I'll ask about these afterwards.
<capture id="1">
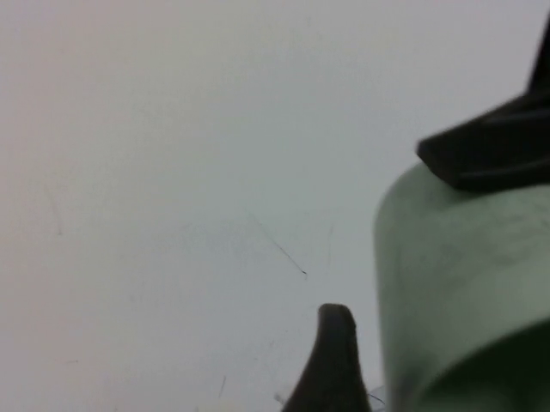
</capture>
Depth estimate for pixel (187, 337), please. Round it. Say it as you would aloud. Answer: Fifty-two centimetres
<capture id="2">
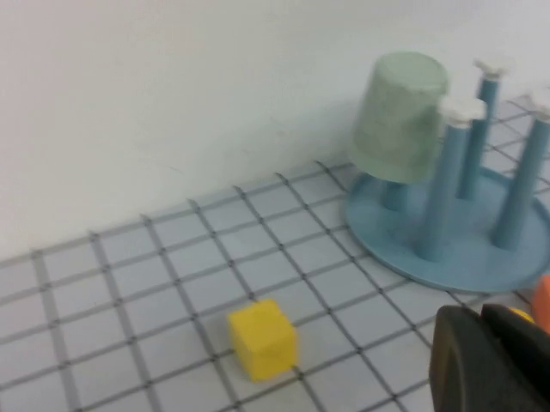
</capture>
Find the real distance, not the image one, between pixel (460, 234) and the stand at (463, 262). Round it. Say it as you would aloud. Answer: Four centimetres
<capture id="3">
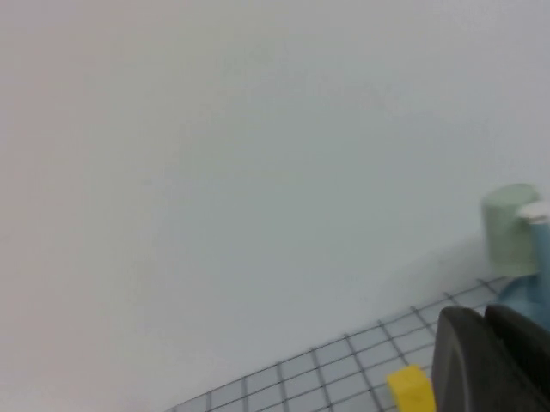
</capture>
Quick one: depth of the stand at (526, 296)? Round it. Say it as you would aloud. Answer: Sixty-four centimetres
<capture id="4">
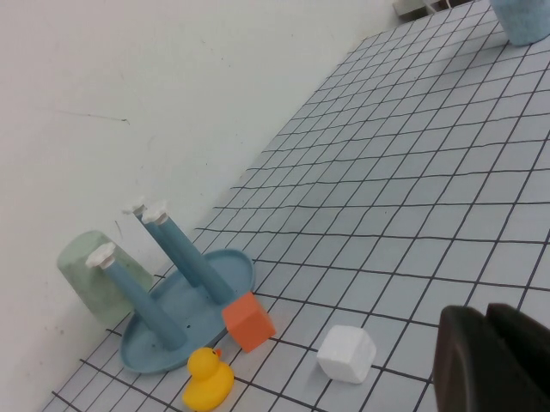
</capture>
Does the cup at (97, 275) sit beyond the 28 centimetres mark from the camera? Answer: Yes
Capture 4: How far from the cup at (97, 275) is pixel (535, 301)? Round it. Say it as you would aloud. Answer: Forty-one centimetres
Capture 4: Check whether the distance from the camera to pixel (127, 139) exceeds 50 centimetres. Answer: Yes
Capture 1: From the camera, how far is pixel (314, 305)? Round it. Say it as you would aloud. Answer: Sixty-two centimetres
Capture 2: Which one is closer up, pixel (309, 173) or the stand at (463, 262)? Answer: The stand at (463, 262)
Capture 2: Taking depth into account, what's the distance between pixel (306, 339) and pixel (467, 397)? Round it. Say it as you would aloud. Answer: Thirty-three centimetres
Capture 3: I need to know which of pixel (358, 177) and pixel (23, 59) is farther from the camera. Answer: Pixel (358, 177)
